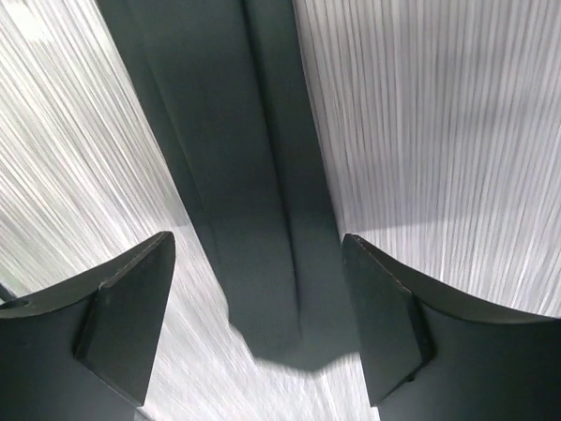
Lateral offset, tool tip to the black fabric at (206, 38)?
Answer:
left by 1.4 cm
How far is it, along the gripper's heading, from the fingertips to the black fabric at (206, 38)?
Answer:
2.5 cm
